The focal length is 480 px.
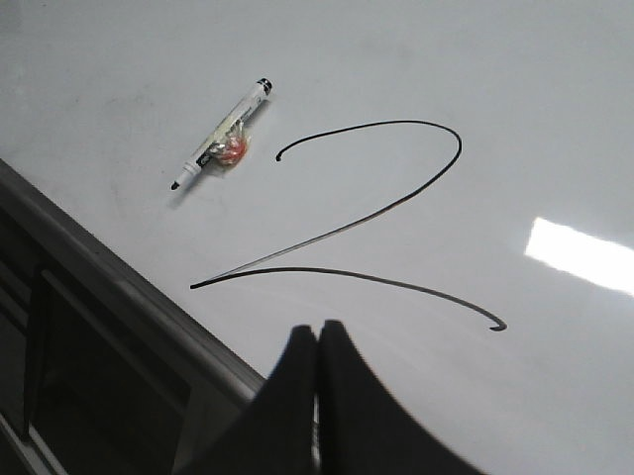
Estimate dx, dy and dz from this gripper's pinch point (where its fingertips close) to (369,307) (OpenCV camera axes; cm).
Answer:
(3.3, 2.5, 22.7)

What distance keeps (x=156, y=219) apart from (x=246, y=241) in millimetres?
98

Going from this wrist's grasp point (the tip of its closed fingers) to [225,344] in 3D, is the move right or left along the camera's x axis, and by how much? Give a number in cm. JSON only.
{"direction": "left", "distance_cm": 7.1}

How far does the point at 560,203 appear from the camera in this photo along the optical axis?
0.343 meters

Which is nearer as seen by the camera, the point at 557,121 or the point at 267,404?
the point at 267,404

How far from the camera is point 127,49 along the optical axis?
58.6 centimetres

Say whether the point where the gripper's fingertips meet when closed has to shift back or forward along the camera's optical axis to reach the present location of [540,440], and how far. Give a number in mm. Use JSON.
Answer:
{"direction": "forward", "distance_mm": 160}

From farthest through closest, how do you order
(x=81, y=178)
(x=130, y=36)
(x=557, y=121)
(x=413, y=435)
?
(x=130, y=36)
(x=81, y=178)
(x=557, y=121)
(x=413, y=435)

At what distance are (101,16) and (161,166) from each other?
0.998ft

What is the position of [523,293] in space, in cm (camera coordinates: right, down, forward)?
(13.3, 4.3, 31.9)

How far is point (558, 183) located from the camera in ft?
1.152

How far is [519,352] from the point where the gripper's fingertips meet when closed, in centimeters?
22.6

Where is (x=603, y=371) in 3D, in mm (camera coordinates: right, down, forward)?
(164, 84, 285)

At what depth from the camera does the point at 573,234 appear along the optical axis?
330 mm

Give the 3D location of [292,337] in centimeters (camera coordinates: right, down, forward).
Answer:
(-0.6, 2.4, 10.3)

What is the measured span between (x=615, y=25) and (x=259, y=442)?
1.523 feet

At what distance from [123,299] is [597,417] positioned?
349 mm

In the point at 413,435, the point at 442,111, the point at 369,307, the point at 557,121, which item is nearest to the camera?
the point at 413,435

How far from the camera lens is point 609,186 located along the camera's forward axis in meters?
0.339

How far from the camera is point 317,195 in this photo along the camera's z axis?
1.330ft

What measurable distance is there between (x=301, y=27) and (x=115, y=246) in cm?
29.3

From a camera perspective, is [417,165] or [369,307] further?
[417,165]

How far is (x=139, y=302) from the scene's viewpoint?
393 mm

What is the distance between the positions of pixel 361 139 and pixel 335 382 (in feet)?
1.158

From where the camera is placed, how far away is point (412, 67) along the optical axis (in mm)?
445

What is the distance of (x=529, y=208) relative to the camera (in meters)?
0.348

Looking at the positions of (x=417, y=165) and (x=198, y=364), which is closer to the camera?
(x=198, y=364)
